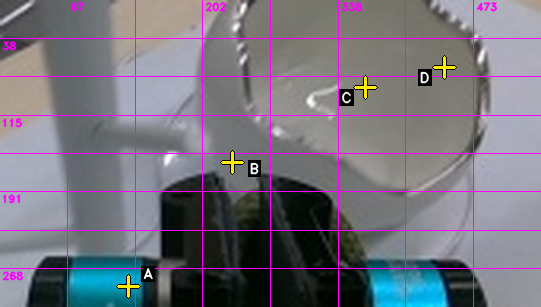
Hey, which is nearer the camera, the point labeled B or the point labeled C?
The point labeled B

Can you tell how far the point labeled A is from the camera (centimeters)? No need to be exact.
8cm

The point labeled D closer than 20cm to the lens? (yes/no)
No

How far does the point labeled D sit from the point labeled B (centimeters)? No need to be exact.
12cm

